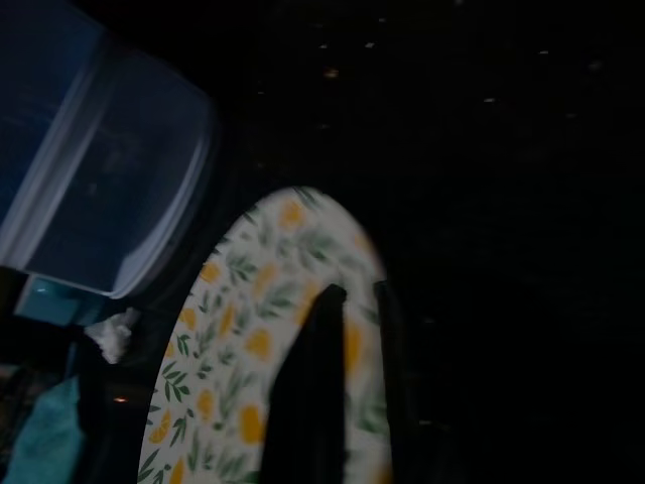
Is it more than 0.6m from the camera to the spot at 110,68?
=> no
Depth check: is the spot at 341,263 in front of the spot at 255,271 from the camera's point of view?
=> yes
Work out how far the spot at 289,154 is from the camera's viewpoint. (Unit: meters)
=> 0.248m
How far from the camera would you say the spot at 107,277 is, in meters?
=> 0.411m
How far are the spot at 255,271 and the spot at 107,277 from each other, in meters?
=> 0.276m
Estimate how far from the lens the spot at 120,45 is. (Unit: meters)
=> 0.332m
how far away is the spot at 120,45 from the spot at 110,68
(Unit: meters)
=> 0.021m
